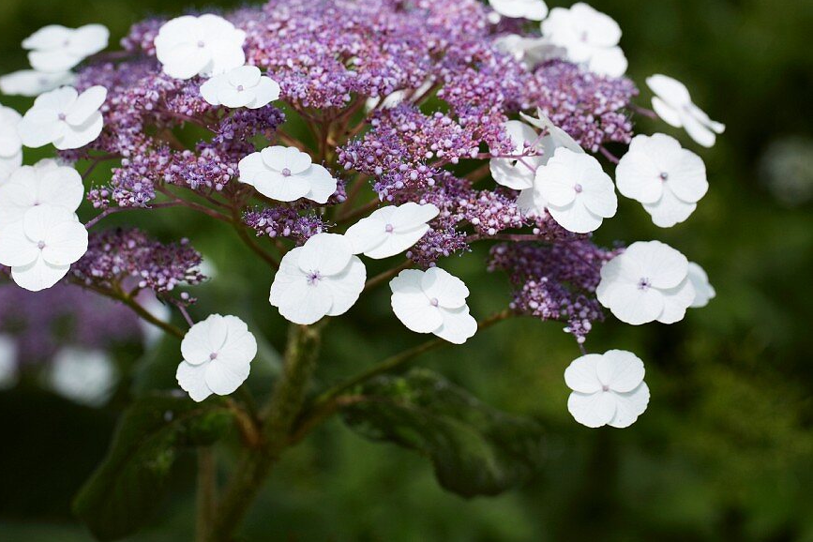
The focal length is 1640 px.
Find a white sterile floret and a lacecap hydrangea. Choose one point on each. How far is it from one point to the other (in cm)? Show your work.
White sterile floret: at (646, 284), depth ≈ 42.5 cm
Lacecap hydrangea: at (345, 173), depth ≈ 43.2 cm
Gap across the image ≈ 8.3 cm
Depth gap = 43.2 - 42.5 = 0.7 cm
Total distance = sqrt(gap across the image^2 + depth gap^2) = sqrt(8.3^2 + 0.7^2) = 8.3 cm
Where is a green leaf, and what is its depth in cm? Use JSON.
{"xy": [449, 431], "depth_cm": 49.1}
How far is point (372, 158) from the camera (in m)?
0.417
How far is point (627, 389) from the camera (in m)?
0.417
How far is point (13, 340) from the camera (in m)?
0.721
